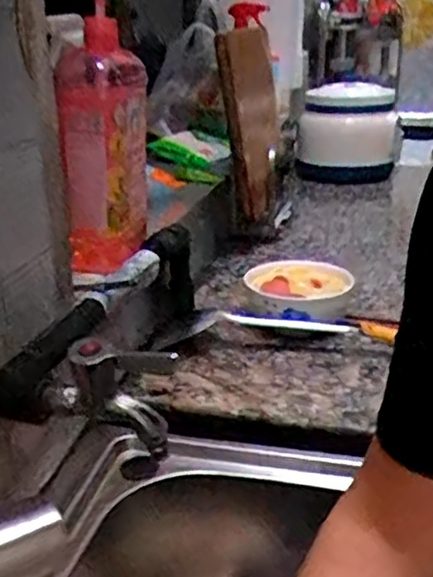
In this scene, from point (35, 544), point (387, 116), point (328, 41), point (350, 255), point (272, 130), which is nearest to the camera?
point (35, 544)

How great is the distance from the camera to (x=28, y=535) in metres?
0.20

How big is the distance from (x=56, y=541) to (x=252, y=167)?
98.6cm

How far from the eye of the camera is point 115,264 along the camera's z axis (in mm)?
704

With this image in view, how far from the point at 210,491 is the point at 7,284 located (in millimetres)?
316

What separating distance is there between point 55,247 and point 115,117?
0.16m

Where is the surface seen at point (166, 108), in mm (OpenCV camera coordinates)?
(-90, -324, 1213)

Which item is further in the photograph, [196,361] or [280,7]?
[280,7]

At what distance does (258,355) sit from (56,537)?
1.913 ft

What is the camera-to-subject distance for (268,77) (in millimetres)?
1320

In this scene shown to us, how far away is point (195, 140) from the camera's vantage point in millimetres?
1308

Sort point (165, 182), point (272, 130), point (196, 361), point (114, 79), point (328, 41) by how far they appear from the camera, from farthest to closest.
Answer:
point (328, 41)
point (272, 130)
point (165, 182)
point (196, 361)
point (114, 79)

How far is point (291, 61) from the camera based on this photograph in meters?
1.69

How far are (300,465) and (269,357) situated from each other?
0.20 meters

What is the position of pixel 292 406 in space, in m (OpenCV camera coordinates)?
(0.078, 0.121, 0.674)

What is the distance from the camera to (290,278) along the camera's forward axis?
0.87m

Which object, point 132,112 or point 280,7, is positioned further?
point 280,7

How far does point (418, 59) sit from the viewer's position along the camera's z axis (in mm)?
2117

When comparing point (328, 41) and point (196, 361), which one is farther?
point (328, 41)

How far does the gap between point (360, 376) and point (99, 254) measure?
313 millimetres

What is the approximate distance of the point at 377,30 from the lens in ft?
6.70

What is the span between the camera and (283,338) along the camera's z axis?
0.80 m

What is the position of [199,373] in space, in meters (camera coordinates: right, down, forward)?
(-0.018, 0.095, 0.732)
